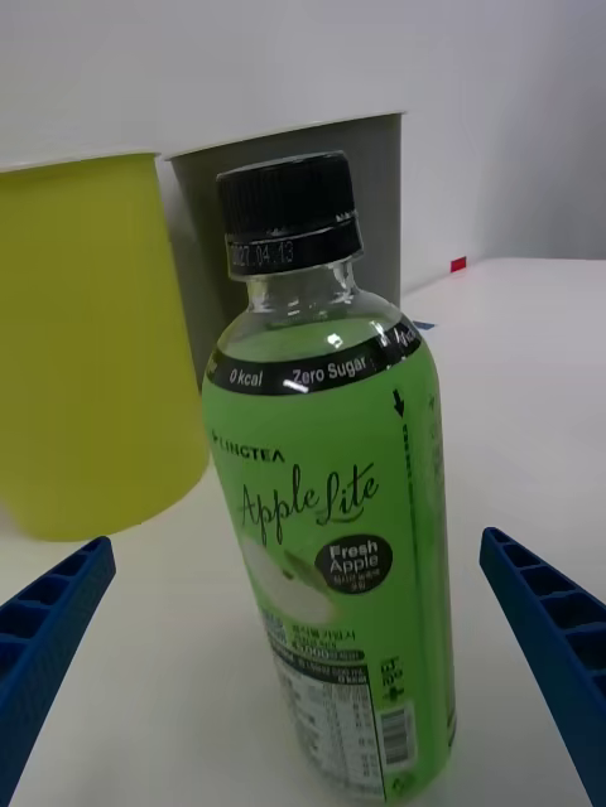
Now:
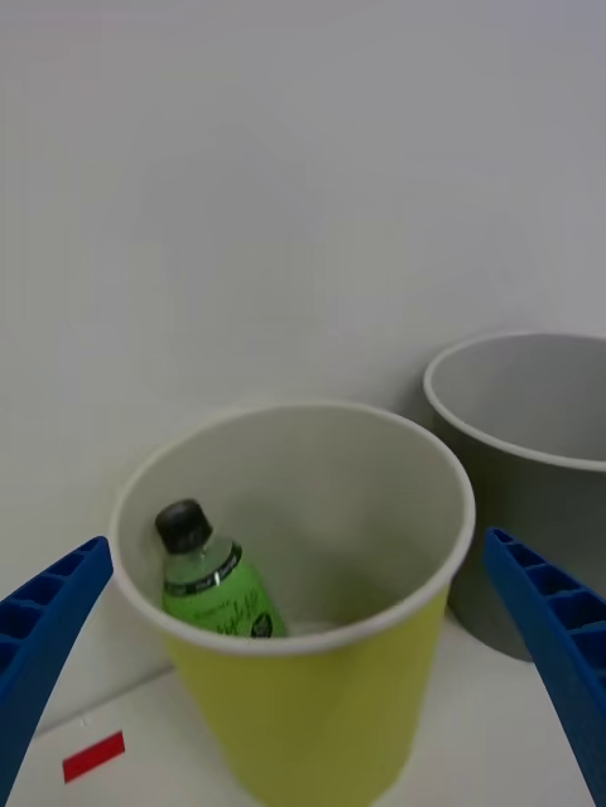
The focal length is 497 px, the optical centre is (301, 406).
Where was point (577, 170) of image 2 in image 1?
out of view
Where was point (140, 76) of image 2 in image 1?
out of view
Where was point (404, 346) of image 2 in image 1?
[154, 145]
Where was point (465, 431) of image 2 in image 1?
[181, 155]
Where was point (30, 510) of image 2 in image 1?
out of view
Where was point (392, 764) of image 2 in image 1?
[164, 461]
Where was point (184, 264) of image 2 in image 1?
out of view
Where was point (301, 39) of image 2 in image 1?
out of view
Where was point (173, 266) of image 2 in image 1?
out of view
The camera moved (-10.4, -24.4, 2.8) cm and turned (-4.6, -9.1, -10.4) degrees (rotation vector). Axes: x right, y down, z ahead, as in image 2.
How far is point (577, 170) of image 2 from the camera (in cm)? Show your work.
Same point in image 1: out of view, so can't triangulate
Depth: about 43.4 cm
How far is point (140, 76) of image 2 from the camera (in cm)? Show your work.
Same point in image 1: out of view, so can't triangulate
Depth: about 26.9 cm
